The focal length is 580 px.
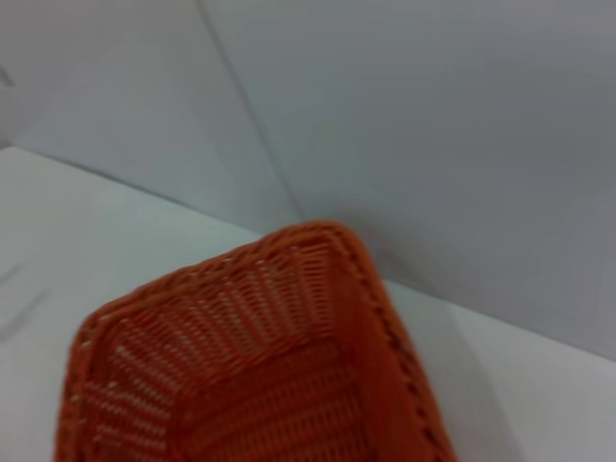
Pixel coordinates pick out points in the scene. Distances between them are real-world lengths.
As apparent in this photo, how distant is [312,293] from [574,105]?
234mm

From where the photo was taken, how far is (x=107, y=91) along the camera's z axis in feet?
1.664

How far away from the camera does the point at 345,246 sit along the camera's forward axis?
0.377 meters

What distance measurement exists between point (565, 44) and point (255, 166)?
0.270 meters

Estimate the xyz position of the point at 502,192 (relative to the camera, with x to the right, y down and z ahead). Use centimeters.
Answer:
(10.0, -2.1, 31.1)

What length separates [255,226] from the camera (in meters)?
0.558

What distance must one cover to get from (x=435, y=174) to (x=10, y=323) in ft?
1.581

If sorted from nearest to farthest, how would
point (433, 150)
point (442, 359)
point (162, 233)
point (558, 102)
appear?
point (558, 102)
point (433, 150)
point (442, 359)
point (162, 233)

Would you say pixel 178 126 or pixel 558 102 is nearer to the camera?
pixel 558 102

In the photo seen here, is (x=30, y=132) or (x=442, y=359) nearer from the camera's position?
(x=442, y=359)

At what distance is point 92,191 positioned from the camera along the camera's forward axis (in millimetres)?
715

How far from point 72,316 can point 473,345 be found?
15.09 inches

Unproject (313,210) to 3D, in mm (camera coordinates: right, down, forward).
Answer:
(-1, -17, 457)

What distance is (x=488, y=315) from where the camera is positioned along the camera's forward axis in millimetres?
430

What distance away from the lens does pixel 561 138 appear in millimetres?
262

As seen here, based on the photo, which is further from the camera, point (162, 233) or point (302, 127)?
point (162, 233)

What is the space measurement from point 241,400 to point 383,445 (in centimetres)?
12.6

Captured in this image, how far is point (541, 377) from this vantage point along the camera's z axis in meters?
0.390

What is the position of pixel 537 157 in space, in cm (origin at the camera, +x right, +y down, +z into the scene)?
(10.6, -3.6, 27.8)

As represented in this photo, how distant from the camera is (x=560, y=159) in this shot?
0.891 ft

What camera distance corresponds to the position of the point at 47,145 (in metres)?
0.743

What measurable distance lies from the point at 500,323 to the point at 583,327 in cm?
6.4

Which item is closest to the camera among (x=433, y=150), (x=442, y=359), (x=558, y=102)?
(x=558, y=102)
